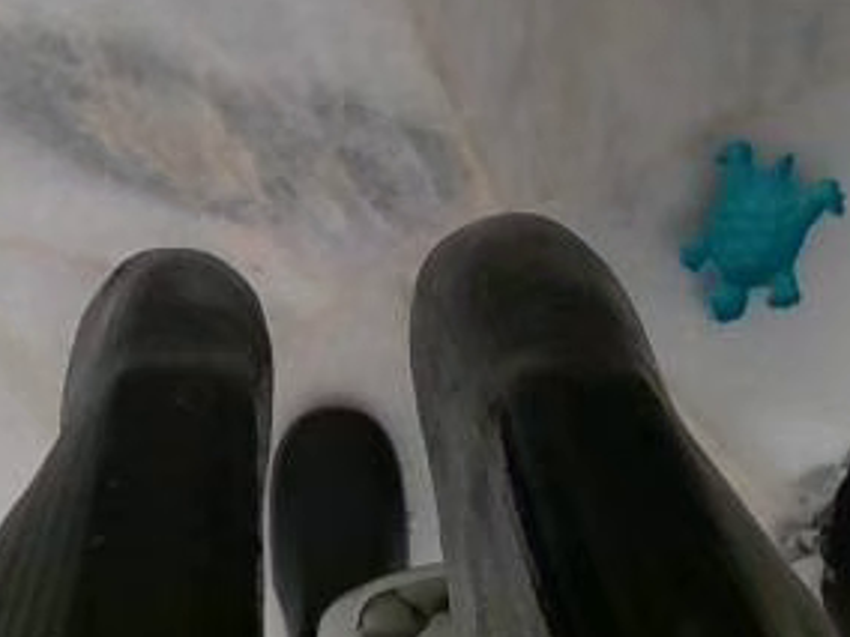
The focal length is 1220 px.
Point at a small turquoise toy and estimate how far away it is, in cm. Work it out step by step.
Position in the image: (761, 222)
Opposite edges: (731, 319), (789, 155)
Size in pixels = √((789 − 731)² + (319 − 155)²) = 174 px
True size ≈ 9.2 cm
Distance from the camera = focal length × true size ÷ size in pixels = 1220 × 9.2 ÷ 174 = 64.5 cm
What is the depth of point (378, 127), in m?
0.66
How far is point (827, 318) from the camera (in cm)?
65.2
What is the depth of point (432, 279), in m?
0.10
